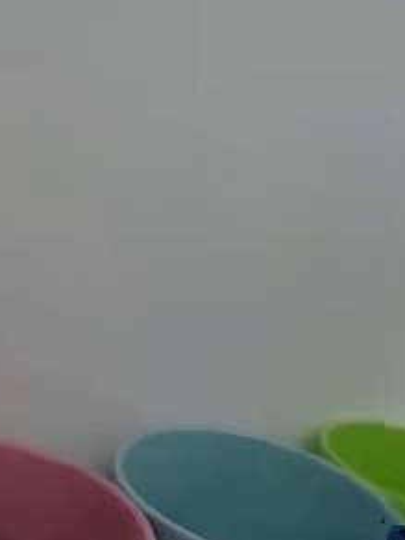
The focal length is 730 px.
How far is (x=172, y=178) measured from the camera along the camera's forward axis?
429 mm

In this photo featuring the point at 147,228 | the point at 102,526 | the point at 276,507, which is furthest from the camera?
the point at 276,507

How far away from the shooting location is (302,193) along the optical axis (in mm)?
481

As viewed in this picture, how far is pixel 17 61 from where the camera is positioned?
14.59 inches

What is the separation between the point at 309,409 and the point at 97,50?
292mm

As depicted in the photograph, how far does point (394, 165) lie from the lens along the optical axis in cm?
51.4

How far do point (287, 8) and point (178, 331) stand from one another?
7.87 inches

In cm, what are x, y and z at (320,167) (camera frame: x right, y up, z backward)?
(7.4, 6.4, -48.2)

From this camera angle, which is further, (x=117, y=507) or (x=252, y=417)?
(x=252, y=417)

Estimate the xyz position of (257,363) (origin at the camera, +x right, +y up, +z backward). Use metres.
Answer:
(0.037, -0.064, -0.496)

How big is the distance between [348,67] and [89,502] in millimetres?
306

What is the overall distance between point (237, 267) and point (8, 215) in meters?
0.153

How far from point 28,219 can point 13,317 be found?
55mm

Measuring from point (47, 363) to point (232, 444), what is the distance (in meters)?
0.141

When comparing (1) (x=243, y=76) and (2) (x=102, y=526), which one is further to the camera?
(1) (x=243, y=76)

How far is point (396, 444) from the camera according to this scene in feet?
1.879

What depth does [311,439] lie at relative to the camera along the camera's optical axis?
544mm

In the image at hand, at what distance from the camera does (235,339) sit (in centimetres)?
48.1

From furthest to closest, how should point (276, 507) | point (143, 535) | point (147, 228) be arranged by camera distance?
point (276, 507) → point (147, 228) → point (143, 535)

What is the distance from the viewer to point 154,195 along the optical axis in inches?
16.75

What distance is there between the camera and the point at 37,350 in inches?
16.11

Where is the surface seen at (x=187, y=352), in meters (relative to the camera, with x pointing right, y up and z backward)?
(-0.010, -0.053, -0.464)
